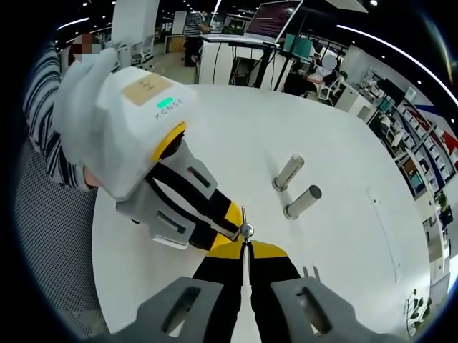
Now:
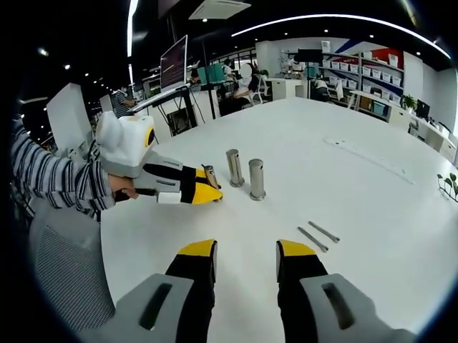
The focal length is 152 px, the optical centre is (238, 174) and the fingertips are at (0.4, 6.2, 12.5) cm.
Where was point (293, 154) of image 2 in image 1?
[338, 187]
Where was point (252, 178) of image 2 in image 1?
[300, 199]
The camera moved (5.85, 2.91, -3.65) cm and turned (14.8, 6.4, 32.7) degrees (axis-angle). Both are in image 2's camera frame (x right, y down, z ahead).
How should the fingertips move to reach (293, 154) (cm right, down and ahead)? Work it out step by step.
In image 1: (338, 187)
Lens distortion: too large to triangulate
Depth ≈ 32.9 cm
Right of the camera ≈ 12.5 cm
Down from the camera ≈ -4.6 cm
From the fingertips = (right, down, depth) − fingertips = (12.5, -4.6, 32.9) − (0.4, 6.2, 12.5) = (12.1, -10.8, 20.4) cm
Between the fingers? no
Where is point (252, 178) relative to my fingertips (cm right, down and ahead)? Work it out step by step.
In image 1: (300, 199)
Lens distortion: too large to triangulate
Depth ≈ 21.8 cm
Right of the camera = (x − centre x) × depth / focal length = (252 − 238) × 21.8 / 152 = 2.0 cm
Down from the camera = (y − centre y) × depth / focal length = (178 − 174) × 21.8 / 152 = 0.6 cm
From the fingertips = (right, down, depth) − fingertips = (2.0, 0.6, 21.8) − (0.4, 6.2, 12.5) = (1.6, -5.6, 9.3) cm
Between the fingers? no
